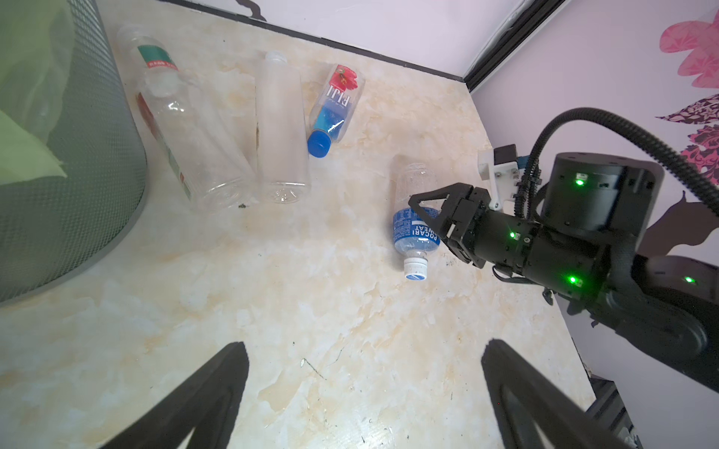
<question>in the photo, does the red flower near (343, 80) have to go down or up to get to the white cap near (415, 264)?</question>
<answer>down</answer>
<question>Is the blue-labelled bottle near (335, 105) less than 80 mm in width?</question>
<answer>yes</answer>
<question>The direction from the blue-labelled bottle to the white cap near (415, 264) in the image: down or up?</question>
<answer>down</answer>
